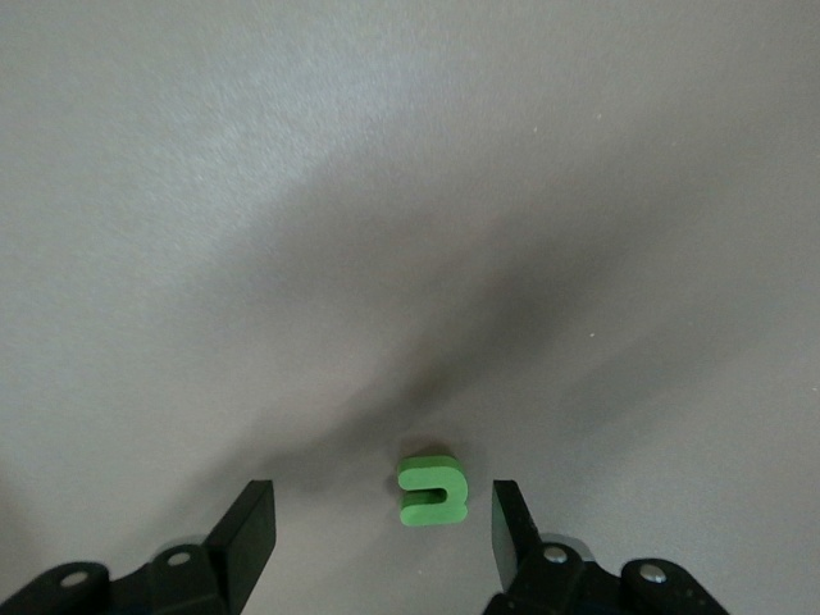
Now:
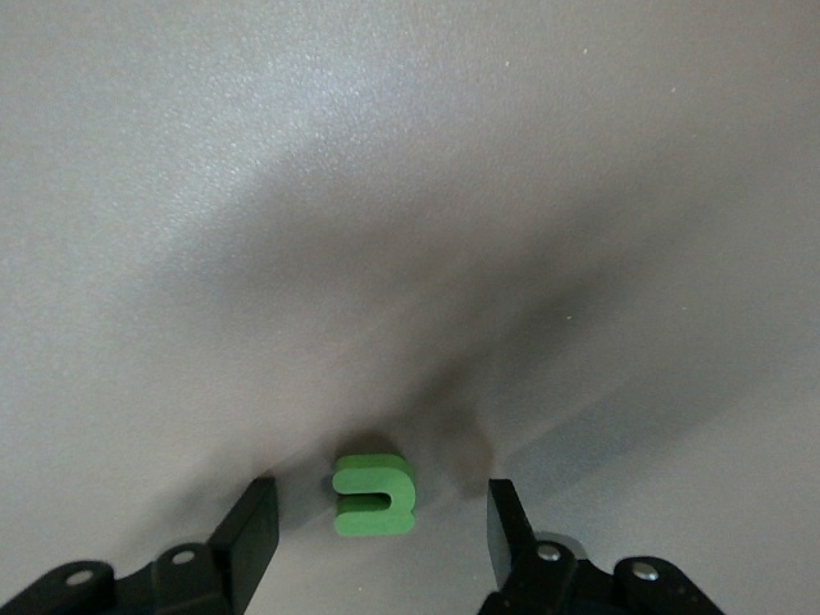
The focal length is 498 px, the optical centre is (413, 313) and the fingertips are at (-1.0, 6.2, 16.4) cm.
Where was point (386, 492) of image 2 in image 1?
[442, 487]
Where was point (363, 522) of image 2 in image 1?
[423, 513]
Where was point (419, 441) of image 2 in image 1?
[467, 442]
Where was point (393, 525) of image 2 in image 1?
[449, 516]
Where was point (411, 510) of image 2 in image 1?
[464, 502]
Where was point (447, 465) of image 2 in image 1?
[492, 463]
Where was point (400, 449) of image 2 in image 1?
[451, 450]
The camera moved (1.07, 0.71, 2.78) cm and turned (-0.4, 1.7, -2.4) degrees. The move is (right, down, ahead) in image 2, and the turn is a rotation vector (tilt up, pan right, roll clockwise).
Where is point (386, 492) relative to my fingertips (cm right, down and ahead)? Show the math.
Match in image 1: (442, 487)
Lens distortion: small
With the camera's turn undone = (442, 487) rotated by (0.4, -1.7, 2.4) degrees = (420, 484)
Parallax in x = 420 - 386 = 34 px
Pixels from centre = 420 - 413 = 7 px
Depth = (focal length * move right - pixels from centre * move ahead) / parallax = (498 * 1.07 - 7 * 2.78) / 34 = (532.86 - 19.46) / 34 = 513.4 / 34 = 15.1 cm
Right of the camera = (x - centre x) * depth / focal length = (386 - 413) * 15.1 / 498 = -0.8 cm
Down from the camera = (y - centre y) * depth / focal length = (492 - 313) * 15.1 / 498 = 5.4 cm
Offset = (right, down, depth) - fingertips = (-0.8, 5.4, 15.1) - (-1.0, 6.2, 16.4) = (0.2, -0.8, -1.3) cm
Between the fingers? yes
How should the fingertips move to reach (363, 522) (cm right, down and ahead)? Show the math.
Match in image 1: (423, 513)
Lens distortion: small
With the camera's turn undone = (423, 513) rotated by (0.4, -1.7, 2.4) degrees = (400, 509)
Parallax in x = 400 - 363 = 37 px
Pixels from centre = 400 - 413 = -13 px
Depth = (focal length * move right - pixels from centre * move ahead) / parallax = (498 * 1.07 - (-13) * 2.78) / 37 = (532.86 - (-36.14)) / 37 = 569 / 37 = 15.4 cm
Right of the camera = (x - centre x) * depth / focal length = (363 - 413) * 15.4 / 498 = -1.5 cm
Down from the camera = (y - centre y) * depth / focal length = (522 - 313) * 15.4 / 498 = 6.5 cm
Offset = (right, down, depth) - fingertips = (-1.5, 6.5, 15.4) - (-1.0, 6.2, 16.4) = (-0.5, 0.3, -1.0) cm
Between the fingers? yes
